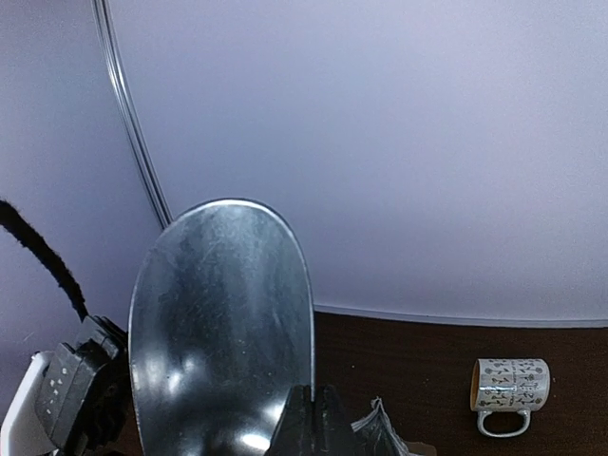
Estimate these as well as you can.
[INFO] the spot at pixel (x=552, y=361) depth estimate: 449mm.
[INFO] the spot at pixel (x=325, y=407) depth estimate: 76mm.
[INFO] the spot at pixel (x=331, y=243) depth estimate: 667mm.
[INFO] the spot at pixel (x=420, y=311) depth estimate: 660mm.
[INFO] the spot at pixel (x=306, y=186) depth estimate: 624mm.
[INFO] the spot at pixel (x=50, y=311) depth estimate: 522mm.
